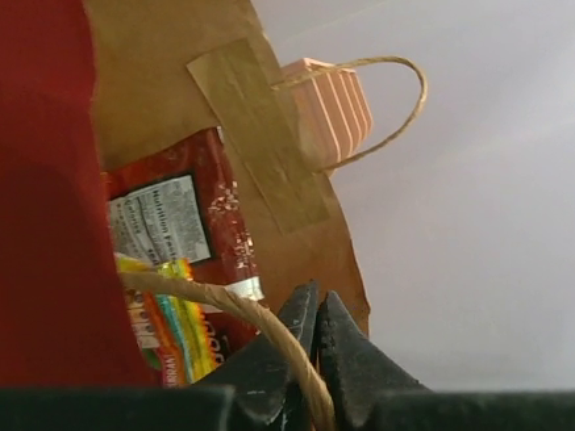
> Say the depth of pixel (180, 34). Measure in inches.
11.9 in.
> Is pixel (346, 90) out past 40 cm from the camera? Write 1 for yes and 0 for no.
1
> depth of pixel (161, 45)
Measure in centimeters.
30.6 cm.
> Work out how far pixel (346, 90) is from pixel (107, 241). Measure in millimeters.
479 mm.
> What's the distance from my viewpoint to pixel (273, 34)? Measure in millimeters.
766 mm.
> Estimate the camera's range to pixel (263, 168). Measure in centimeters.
36.9 cm.
